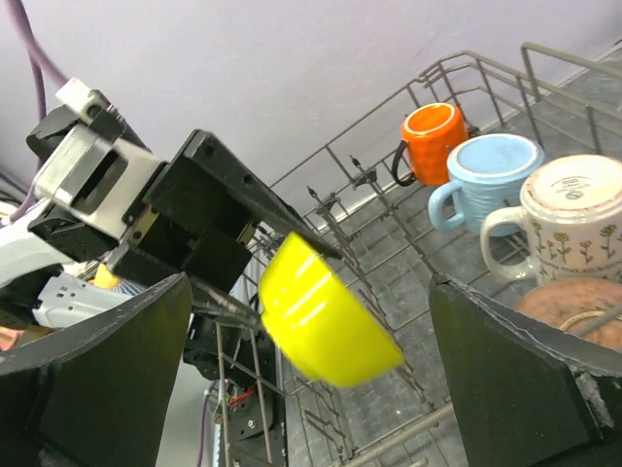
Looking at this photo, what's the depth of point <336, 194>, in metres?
0.698
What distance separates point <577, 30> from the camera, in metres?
0.667
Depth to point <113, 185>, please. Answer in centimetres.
26.4
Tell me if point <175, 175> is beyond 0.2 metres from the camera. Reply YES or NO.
YES
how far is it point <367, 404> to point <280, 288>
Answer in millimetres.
330
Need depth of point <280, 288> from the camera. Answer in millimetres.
250
